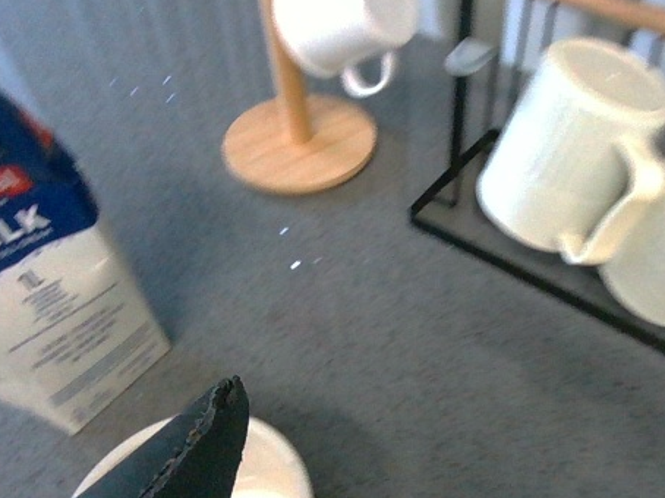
Operator: For a two-finger grasp, how wide is the small white cup located at [574, 170] in millimetres?
Robot: 91
Operator: Estimate the real-world distance between the small white cup located at [574, 170] and the wooden mug tree located at [298, 142]. Report lengths in millimetres.
Robot: 274
